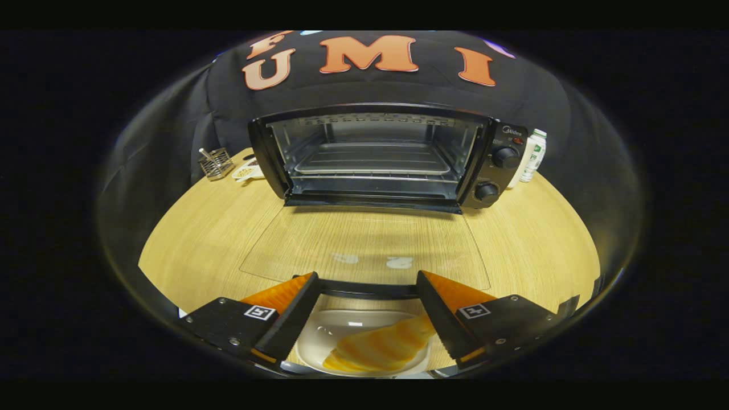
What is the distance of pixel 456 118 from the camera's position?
16.4 cm

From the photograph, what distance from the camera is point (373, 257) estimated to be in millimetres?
226

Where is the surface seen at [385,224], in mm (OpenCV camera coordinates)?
(23, 19, 271)

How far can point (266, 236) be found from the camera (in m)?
0.25

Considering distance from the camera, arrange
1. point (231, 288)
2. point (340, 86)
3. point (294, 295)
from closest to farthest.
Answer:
1. point (294, 295)
2. point (231, 288)
3. point (340, 86)

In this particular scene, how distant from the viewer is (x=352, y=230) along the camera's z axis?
0.855ft

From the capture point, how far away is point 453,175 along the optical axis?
235 millimetres

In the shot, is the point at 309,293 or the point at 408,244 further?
the point at 408,244

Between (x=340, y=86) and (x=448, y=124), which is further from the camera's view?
(x=340, y=86)

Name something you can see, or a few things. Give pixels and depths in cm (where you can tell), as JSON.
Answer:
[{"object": "small dish", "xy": [248, 169], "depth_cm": 43.3}, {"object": "wire holder", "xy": [216, 163]}, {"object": "black toaster oven", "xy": [376, 154], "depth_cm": 30.9}, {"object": "white plate", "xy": [319, 333], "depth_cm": 13.9}]

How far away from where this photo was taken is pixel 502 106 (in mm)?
568

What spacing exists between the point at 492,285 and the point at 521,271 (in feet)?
0.22

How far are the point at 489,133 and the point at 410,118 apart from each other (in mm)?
91

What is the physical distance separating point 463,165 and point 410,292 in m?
0.18

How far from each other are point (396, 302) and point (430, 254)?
0.09 metres

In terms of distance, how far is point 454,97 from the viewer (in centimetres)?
60.7

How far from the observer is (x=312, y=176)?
10.65 inches

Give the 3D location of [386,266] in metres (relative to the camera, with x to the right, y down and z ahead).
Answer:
(0.021, 0.074, 0.215)
